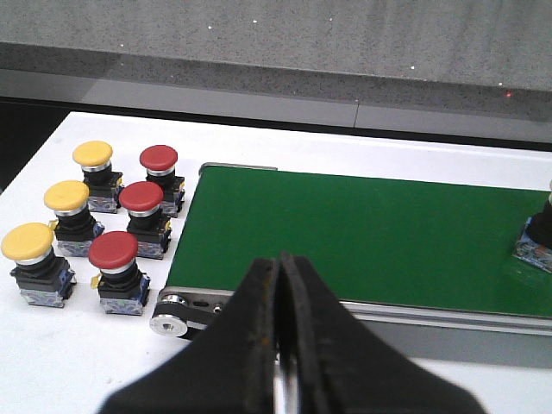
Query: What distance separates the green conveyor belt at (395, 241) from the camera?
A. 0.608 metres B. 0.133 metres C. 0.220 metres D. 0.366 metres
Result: D.
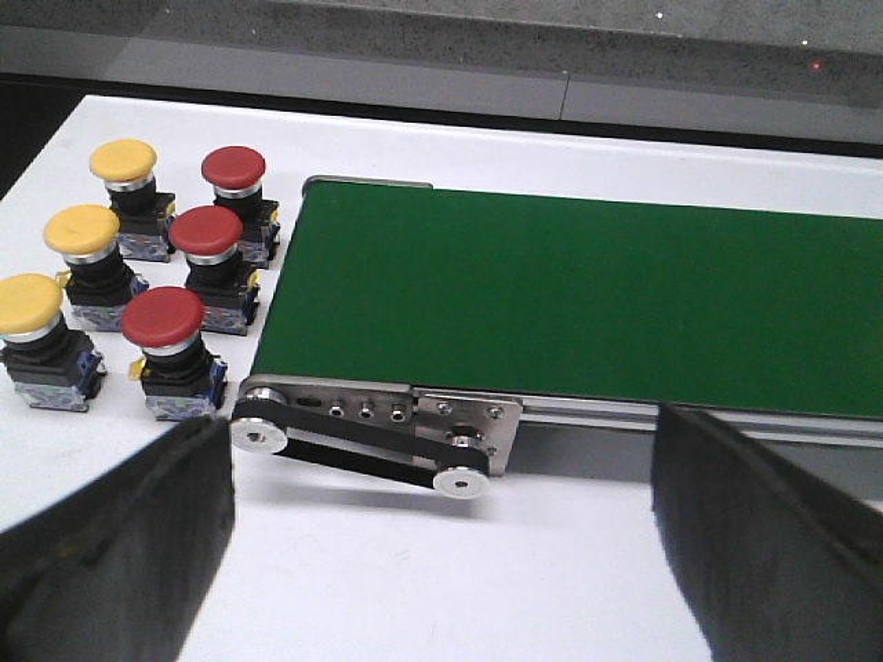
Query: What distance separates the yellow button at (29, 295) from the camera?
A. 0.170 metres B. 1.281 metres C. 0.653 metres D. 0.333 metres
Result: D.
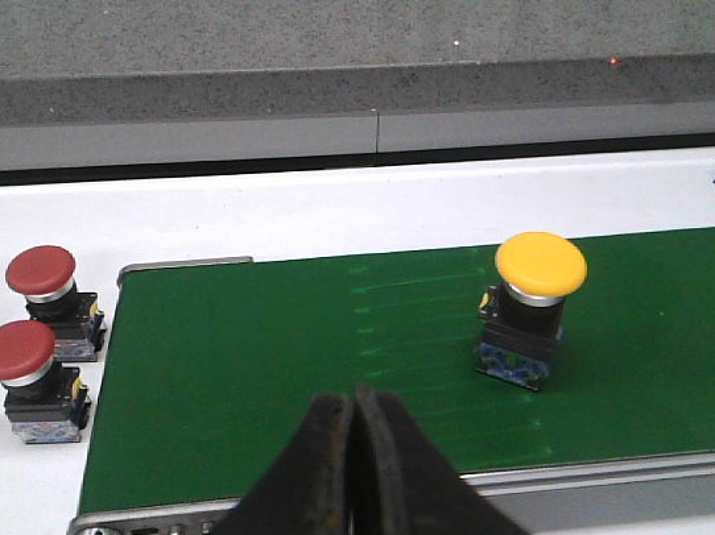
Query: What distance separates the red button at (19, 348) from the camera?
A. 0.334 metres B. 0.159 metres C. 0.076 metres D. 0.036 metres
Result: A.
